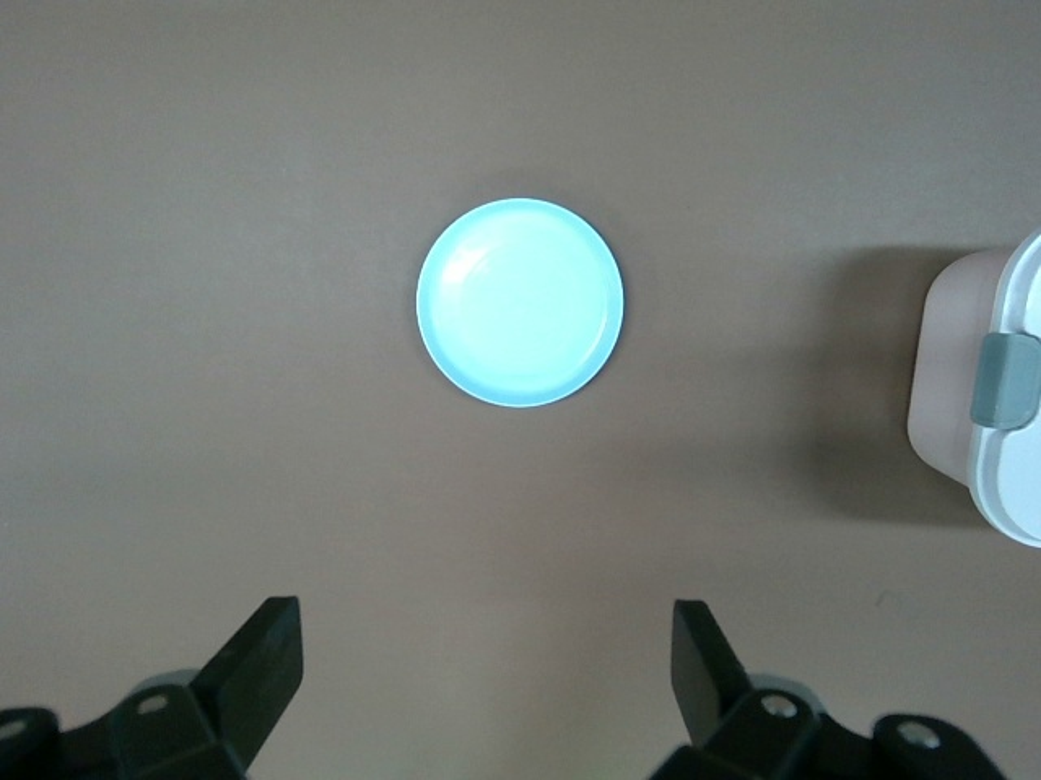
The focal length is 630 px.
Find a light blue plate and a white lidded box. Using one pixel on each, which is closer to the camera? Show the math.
Light blue plate: at (522, 303), depth ≈ 57.6 cm
White lidded box: at (991, 392), depth ≈ 42.6 cm
Depths: 42.6 < 57.6
Closer: white lidded box
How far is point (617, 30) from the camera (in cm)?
54.3
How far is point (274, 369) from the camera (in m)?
0.601
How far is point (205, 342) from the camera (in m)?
0.600
